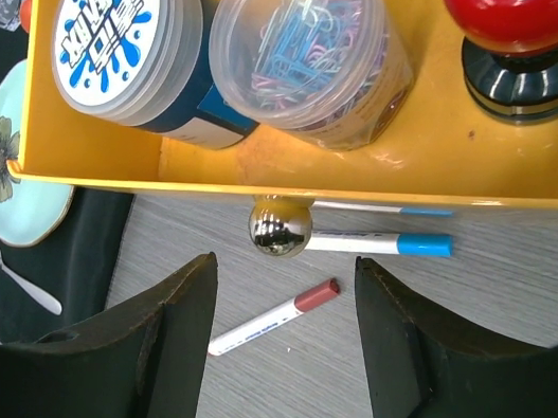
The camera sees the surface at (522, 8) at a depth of 3.2 inches.
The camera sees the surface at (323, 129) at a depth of 5.6 inches.
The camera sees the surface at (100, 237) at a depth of 15.4 inches.
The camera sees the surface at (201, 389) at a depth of 13.1 inches.
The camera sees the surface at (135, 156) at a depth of 8.4 inches.
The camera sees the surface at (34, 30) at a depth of 6.8 inches.
